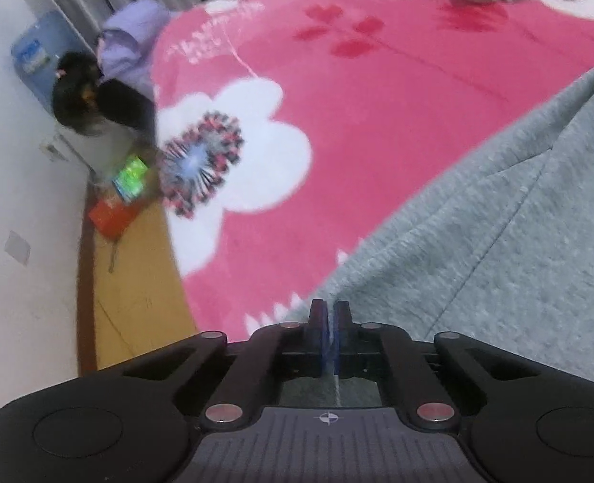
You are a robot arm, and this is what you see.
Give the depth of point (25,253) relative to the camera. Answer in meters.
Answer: It's about 0.819 meters away.
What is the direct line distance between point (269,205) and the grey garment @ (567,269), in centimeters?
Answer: That's roughly 20.7 centimeters.
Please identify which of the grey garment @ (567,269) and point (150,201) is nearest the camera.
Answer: Looks like the grey garment @ (567,269).
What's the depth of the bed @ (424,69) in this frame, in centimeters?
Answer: Maybe 29.4 centimeters.
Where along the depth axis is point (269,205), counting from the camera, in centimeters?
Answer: Point (269,205) sits about 27.3 centimeters away.
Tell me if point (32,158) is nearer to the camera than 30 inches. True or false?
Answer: false
